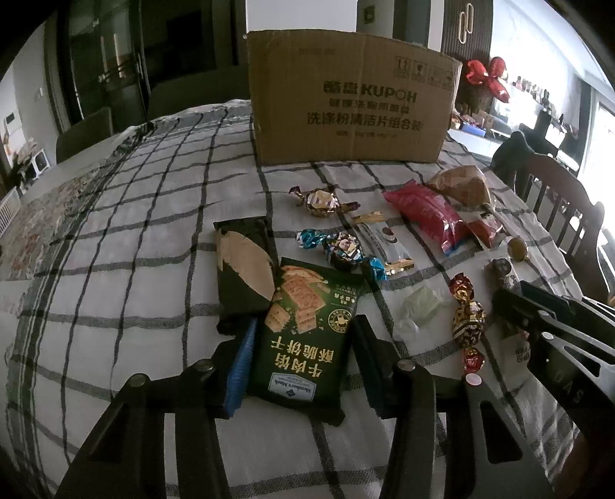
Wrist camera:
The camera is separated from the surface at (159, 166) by 26cm.
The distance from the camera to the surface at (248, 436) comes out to 9cm.
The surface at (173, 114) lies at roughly 49cm from the camera.
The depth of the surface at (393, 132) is 22cm.
